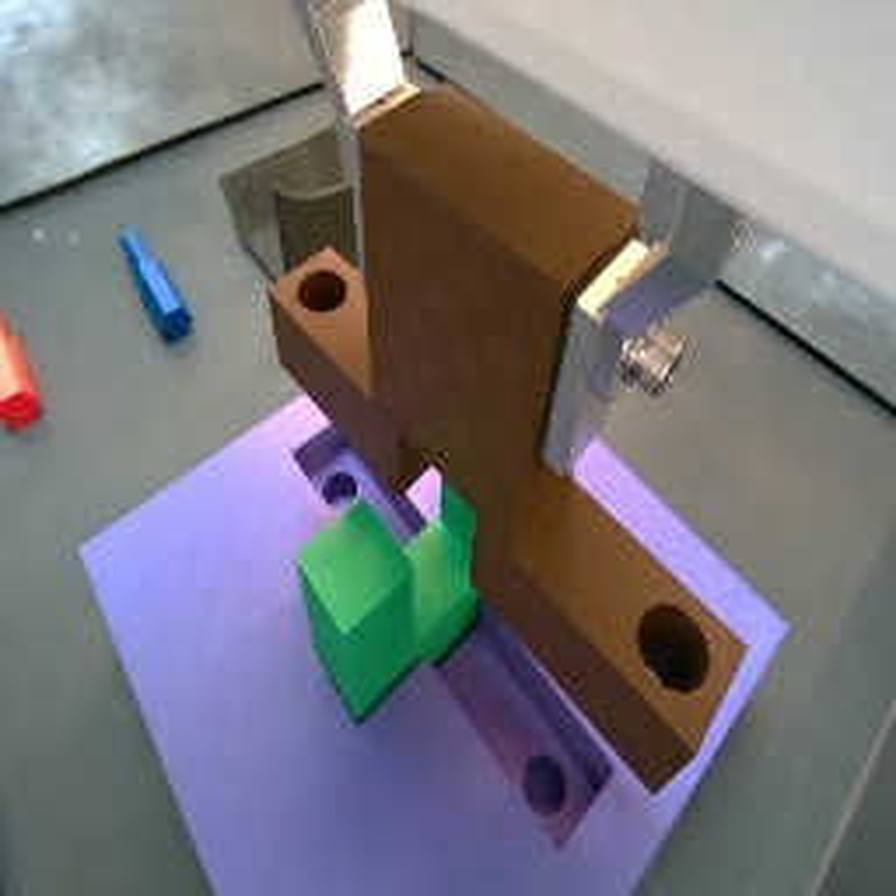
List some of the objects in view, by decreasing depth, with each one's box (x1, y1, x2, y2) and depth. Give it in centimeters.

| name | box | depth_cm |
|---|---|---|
| blue peg | [122, 231, 192, 343] | 38.9 |
| green block | [441, 480, 476, 556] | 23.8 |
| green block | [406, 522, 480, 665] | 23.2 |
| purple base plate | [80, 399, 788, 896] | 20.3 |
| green block | [298, 500, 416, 721] | 18.4 |

